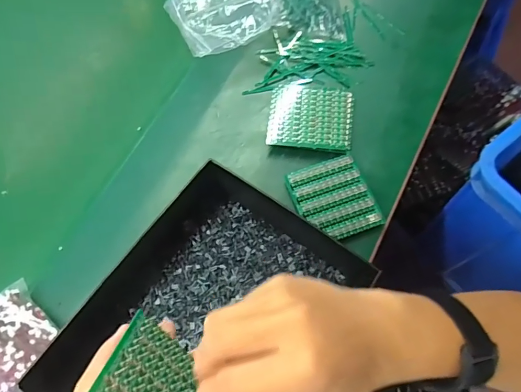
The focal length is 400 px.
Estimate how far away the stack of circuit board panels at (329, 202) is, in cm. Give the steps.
Edge pixels: (318, 162), (347, 238)
Physical span ≈ 8.8 cm
Span in pixels = sqrt((347 - 318)^2 + (238 - 162)^2) = 81 px
Depth = focal length * physical span / span in pixels = 400 * 8.8 / 81 = 43.5 cm
